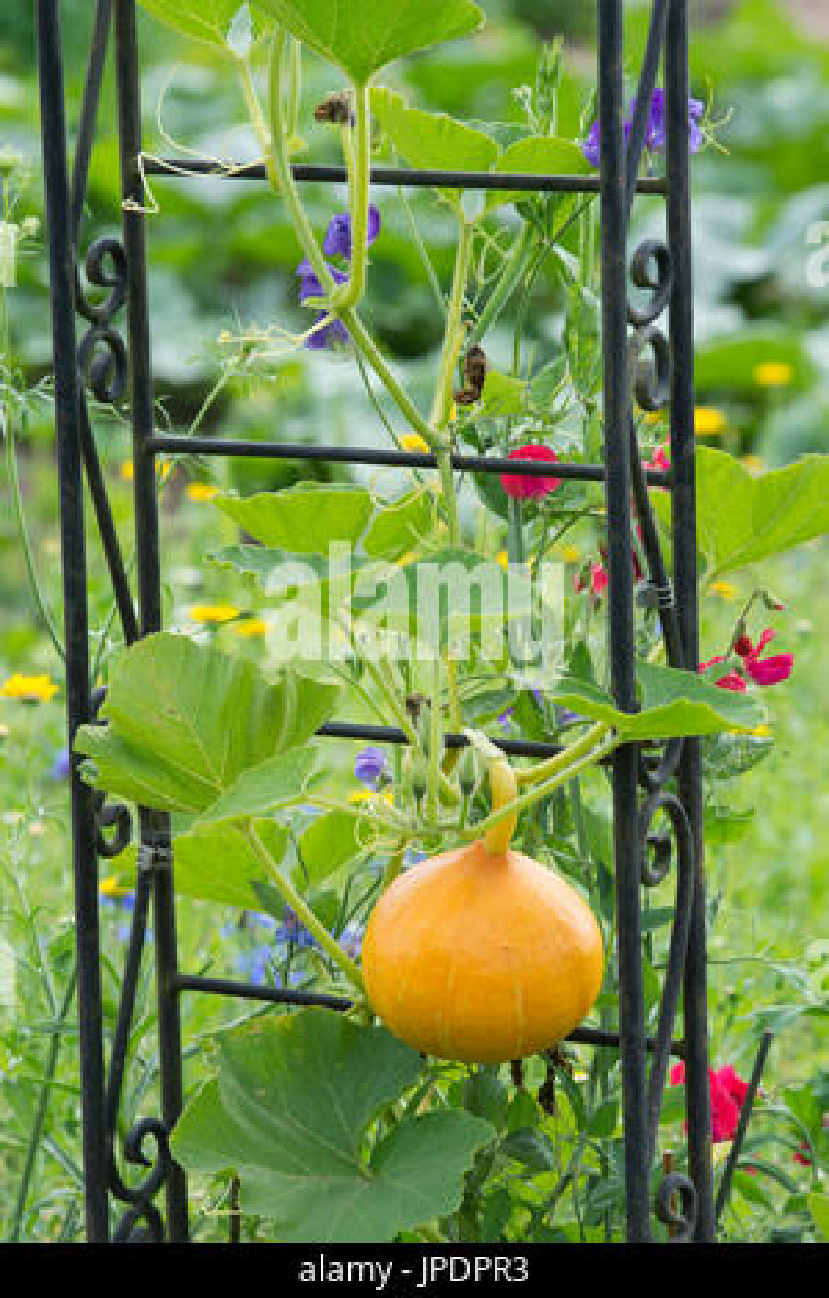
How far are the horizontal metal rung located at x=385, y=459 and the large green leaf located at x=324, y=1130 from each other (m)?
=> 0.40 m.
what depth is the ornate metal scrollwork located at x=645, y=324 at
Use m.
=> 1.77 m.
Please estimate how far the plant stem located at x=302, y=907 lies from the ornate metal scrollwork located at x=645, y=324. Use m.
=> 0.40 m.
